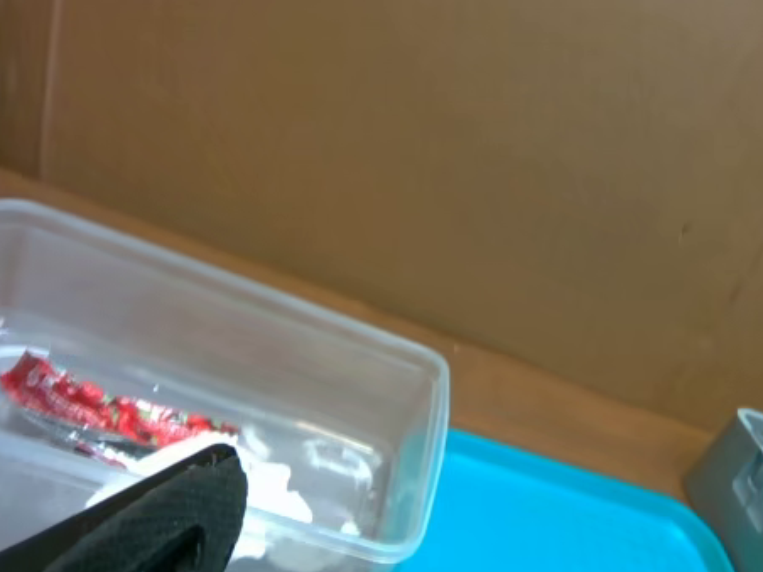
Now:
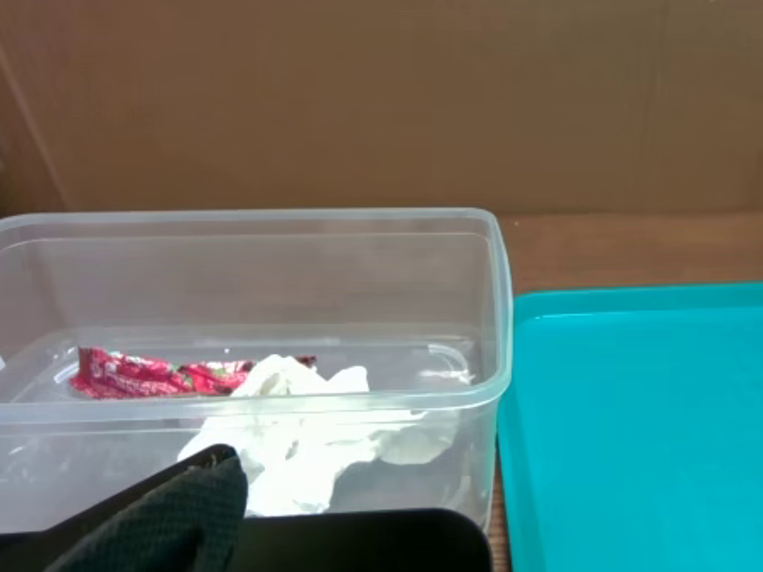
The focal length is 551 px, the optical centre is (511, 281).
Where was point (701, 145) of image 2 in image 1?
[633, 344]
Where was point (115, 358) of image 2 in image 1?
[57, 375]
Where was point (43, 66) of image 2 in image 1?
[93, 44]
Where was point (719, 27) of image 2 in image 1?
[679, 261]
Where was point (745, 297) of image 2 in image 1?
[624, 498]
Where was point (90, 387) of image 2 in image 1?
[16, 390]
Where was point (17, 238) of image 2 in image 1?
[12, 220]
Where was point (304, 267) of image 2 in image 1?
[264, 341]
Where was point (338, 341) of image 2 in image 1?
[263, 413]
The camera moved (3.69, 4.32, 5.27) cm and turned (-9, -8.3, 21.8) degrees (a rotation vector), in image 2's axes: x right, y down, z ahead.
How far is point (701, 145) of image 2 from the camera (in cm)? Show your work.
In image 1: (633, 344)
Lens distortion: small
With the camera's turn undone = (633, 344) rotated by (9, 8.3, -21.8) degrees = (718, 192)
Parallax in y = 192 - 145 = 47 px
Pixels from centre = 192 - 281 = -89 px
Depth = (focal length * move down - pixels from centre * move ahead) / parallax = (551 * 4.32 - (-89) * 5.27) / 47 = (2380.32 - (-469.03)) / 47 = 2849.35 / 47 = 60.6 cm
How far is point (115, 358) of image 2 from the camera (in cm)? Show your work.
In image 1: (57, 375)
Lens distortion: small
With the camera's turn undone = (57, 375) rotated by (9, 8.3, -21.8) degrees = (230, 412)
Parallax in x = 230 - 115 = 115 px
Pixels from centre = 230 - 511 = -281 px
Depth = (focal length * move right - pixels from centre * move ahead) / parallax = (551 * 3.69 - (-281) * 5.27) / 115 = (2033.19 - (-1480.87)) / 115 = 3514.06 / 115 = 30.6 cm
